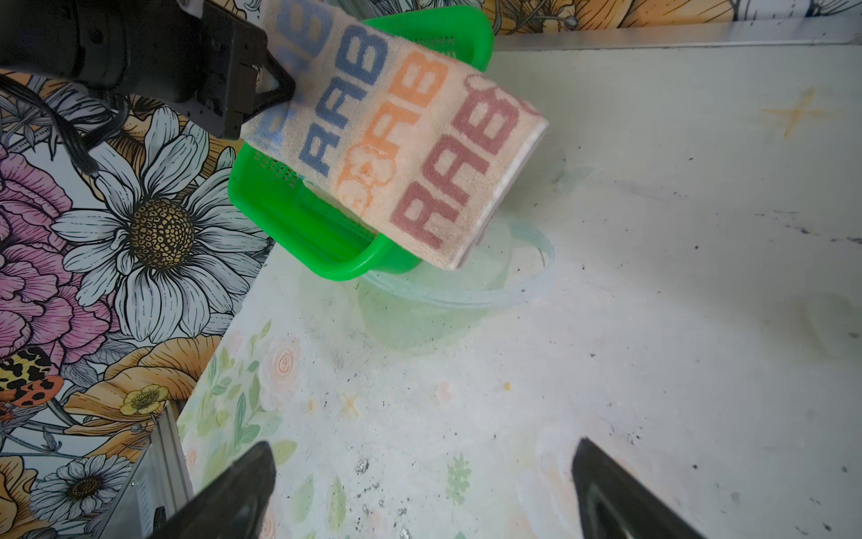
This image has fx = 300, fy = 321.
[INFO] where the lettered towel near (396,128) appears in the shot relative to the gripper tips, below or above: above
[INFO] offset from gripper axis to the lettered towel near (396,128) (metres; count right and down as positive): [-0.017, -0.084]
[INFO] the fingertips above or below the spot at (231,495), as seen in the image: above
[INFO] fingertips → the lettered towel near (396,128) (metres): 0.213
